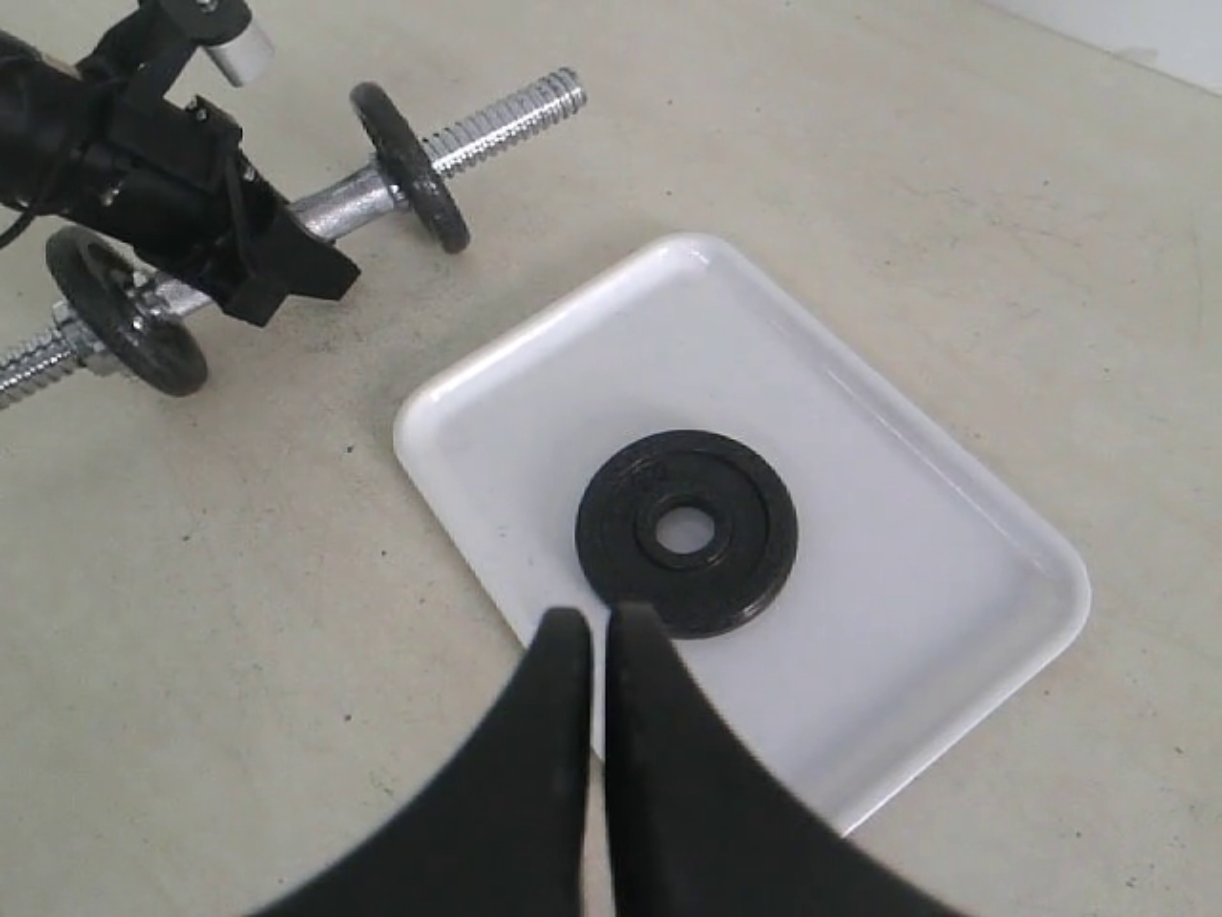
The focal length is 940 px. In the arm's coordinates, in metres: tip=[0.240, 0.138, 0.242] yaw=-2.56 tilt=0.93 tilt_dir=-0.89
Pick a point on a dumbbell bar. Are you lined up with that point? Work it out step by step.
Dumbbell bar: pixel (497, 117)
Where the gripper would land if lowered straight down: (679, 892)
Offset right in the picture ≈ -0.072 m
Offset up in the picture ≈ 0.324 m
Picture right, in the arm's axes = (cos(yaw), sin(yaw)) = (cos(-2.56), sin(-2.56)) = (-0.836, -0.549)
Picture up, in the arm's axes = (-sin(yaw), cos(yaw)) = (0.549, -0.836)
Move = offset right × picture right + offset up × picture up = -0.072 × (-0.836, -0.549) + 0.324 × (0.549, -0.836) = (0.238, -0.231) m
Goal = tip + move = (0.240, 0.138) + (0.238, -0.231) = (0.478, -0.093) m
Distance to move = √(0.238² + (-0.231)²) = 0.332 m
Lined up (within 0.02 m)? 0.332 ≥ 0.02, so no
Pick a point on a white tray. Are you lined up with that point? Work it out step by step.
White tray: pixel (900, 572)
Where the gripper would land if lowered straight down: (679, 892)
Offset right in the picture ≈ 0.094 m
Offset up in the picture ≈ 0.115 m
Picture right, in the arm's axes = (cos(yaw), sin(yaw)) = (cos(-2.56), sin(-2.56)) = (-0.836, -0.549)
Picture up, in the arm's axes = (-sin(yaw), cos(yaw)) = (0.549, -0.836)
Move = offset right × picture right + offset up × picture up = 0.094 × (-0.836, -0.549) + 0.115 × (0.549, -0.836) = (-0.015, -0.148) m
Goal = tip + move = (0.240, 0.138) + (-0.015, -0.148) = (0.225, -0.010) m
Distance to move = √((-0.015)² + (-0.148)²) = 0.149 m
Lined up (within 0.02 m)? 0.149 ≥ 0.02, so no
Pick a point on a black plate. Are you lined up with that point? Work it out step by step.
Black plate: pixel (619, 526)
Where the gripper would land if lowered straight down: (679, 892)
Offset right in the picture ≈ -0.019 m
Offset up in the picture ≈ 0.135 m
Picture right, in the arm's axes = (cos(yaw), sin(yaw)) = (cos(-2.56), sin(-2.56)) = (-0.836, -0.549)
Picture up, in the arm's axes = (-sin(yaw), cos(yaw)) = (0.549, -0.836)
Move = offset right × picture right + offset up × picture up = -0.019 × (-0.836, -0.549) + 0.135 × (0.549, -0.836) = (0.090, -0.102) m
Goal = tip + move = (0.240, 0.138) + (0.090, -0.102) = (0.330, 0.036) m
Distance to move = √(0.090² + (-0.102)²) = 0.136 m
Lined up (within 0.02 m)? 0.136 ≥ 0.02, so no
